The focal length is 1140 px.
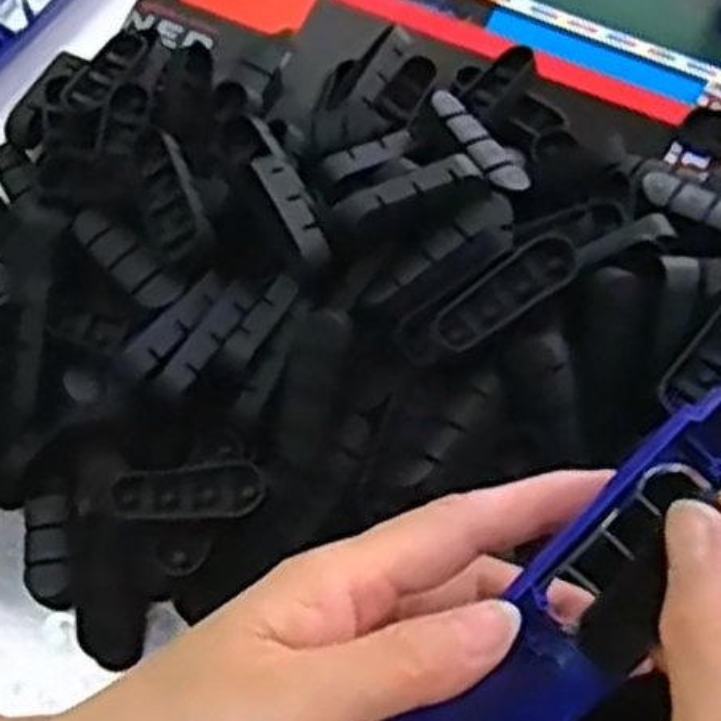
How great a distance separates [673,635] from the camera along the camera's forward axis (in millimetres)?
235

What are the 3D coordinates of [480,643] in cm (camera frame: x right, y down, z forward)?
(2.8, 6.7, 26.7)

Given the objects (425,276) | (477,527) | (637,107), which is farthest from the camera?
(637,107)

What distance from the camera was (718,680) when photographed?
224 mm

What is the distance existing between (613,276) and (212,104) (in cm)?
15.6

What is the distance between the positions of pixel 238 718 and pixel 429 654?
0.046 m

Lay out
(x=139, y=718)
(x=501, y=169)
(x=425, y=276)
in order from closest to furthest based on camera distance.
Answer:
(x=139, y=718)
(x=425, y=276)
(x=501, y=169)

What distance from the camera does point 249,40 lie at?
470mm

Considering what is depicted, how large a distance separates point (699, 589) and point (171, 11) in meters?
0.336

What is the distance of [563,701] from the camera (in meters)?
0.284

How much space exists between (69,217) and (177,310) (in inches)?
2.33

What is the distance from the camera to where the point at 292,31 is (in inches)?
18.54

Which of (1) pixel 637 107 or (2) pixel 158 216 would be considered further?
(1) pixel 637 107

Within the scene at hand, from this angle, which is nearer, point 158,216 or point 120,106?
point 158,216

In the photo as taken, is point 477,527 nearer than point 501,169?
Yes

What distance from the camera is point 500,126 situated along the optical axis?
443mm

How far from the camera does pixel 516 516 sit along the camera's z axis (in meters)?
0.284

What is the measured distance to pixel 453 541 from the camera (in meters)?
0.281

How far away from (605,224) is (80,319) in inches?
6.87

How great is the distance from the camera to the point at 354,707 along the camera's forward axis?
0.820ft

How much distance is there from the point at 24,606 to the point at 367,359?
5.59 inches

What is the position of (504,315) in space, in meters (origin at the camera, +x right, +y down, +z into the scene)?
(0.043, -0.013, 0.344)

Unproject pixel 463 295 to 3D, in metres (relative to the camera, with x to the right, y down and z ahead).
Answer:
(0.031, -0.019, 0.349)
